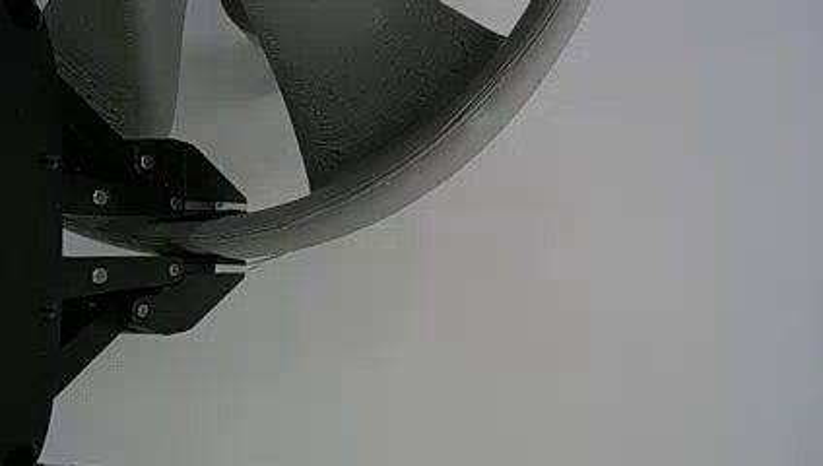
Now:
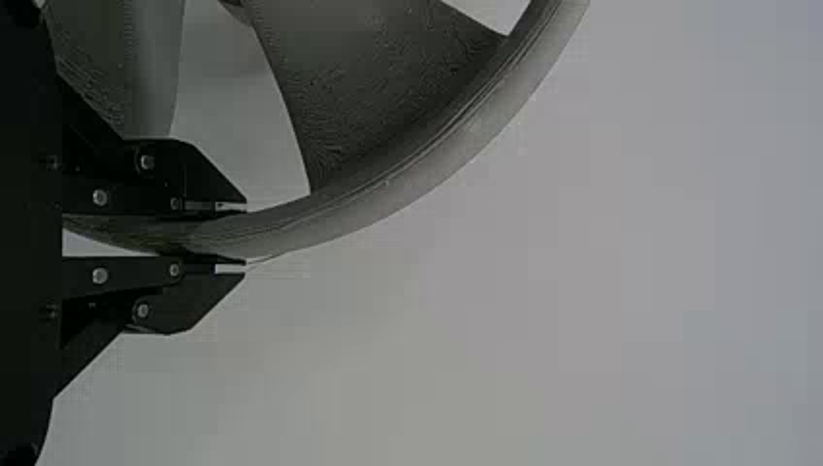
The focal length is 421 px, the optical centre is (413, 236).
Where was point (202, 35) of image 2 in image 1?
[223, 59]
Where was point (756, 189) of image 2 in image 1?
[715, 184]
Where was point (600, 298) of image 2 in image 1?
[585, 283]
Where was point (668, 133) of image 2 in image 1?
[639, 137]
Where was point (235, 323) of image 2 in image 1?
[259, 316]
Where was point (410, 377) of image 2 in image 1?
[419, 360]
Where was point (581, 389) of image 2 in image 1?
[571, 364]
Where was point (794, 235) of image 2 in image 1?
[749, 223]
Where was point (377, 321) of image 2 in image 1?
[388, 310]
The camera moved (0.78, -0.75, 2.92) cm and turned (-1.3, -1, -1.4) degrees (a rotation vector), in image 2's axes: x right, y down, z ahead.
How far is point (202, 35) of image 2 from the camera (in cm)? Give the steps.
In image 1: (223, 59)
Lens distortion: small
Without the rotation = (223, 59) rotated by (1.3, 1, 1.4) degrees = (234, 45)
Disparity in x = 234 - 202 = 32 px
Pixels from centre = 234 - 413 = -179 px
Depth = (focal length * move right - pixels from centre * move ahead) / disparity = (421 * 0.78 - (-179) * 2.92) / 32 = (328.38 - (-522.68)) / 32 = 851.06 / 32 = 26.6 cm
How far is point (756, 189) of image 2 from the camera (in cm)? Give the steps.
In image 1: (715, 184)
Lens distortion: small
Without the rotation = (715, 184) rotated by (1.3, 1, 1.4) degrees = (728, 181)
Disparity in x = 728 - 756 = -28 px
Pixels from centre = 728 - 413 = 315 px
Depth = (focal length * move right - pixels from centre * move ahead) / disparity = (421 * 0.78 - 315 * 2.92) / (-28) = (328.38 - 919.8) / (-28) = -591.42 / (-28) = 21.1 cm
